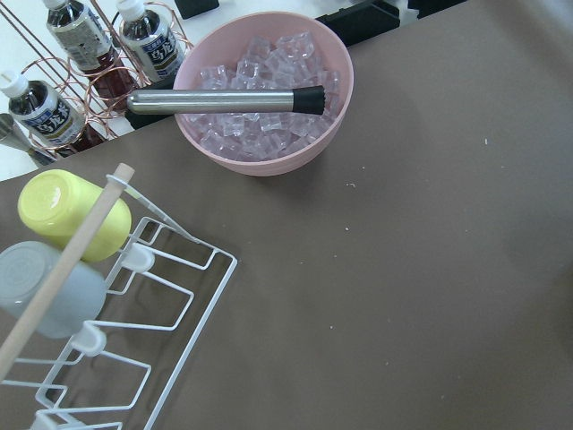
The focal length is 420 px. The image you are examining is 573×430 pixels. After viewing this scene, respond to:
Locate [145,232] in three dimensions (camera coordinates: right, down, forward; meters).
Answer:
(-0.173, 0.018, 0.511)

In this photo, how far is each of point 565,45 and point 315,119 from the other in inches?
13.45

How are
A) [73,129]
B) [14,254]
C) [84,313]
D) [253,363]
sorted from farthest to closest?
1. [73,129]
2. [253,363]
3. [84,313]
4. [14,254]

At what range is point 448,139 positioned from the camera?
0.500 m

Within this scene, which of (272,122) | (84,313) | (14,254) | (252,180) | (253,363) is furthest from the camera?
(252,180)

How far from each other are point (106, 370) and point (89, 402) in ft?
0.121

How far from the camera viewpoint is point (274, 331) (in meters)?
0.450

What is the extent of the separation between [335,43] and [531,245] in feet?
0.995

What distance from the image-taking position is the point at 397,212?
0.477 metres

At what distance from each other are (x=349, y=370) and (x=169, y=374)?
0.192 metres

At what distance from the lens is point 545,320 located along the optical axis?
41.7 centimetres

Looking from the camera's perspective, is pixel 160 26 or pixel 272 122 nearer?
pixel 272 122

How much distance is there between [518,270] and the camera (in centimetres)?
43.7

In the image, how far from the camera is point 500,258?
0.444 meters

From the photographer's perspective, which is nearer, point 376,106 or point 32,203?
point 32,203

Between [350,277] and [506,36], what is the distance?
378 millimetres

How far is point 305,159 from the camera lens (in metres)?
0.441

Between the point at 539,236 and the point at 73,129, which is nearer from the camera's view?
the point at 539,236

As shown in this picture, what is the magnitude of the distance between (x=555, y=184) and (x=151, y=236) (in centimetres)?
47.0

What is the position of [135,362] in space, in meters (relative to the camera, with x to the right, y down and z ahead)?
(-0.157, 0.150, 0.432)

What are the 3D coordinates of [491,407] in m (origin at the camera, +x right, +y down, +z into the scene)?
(0.196, 0.182, 0.398)

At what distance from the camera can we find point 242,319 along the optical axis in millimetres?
459

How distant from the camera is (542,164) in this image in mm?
473
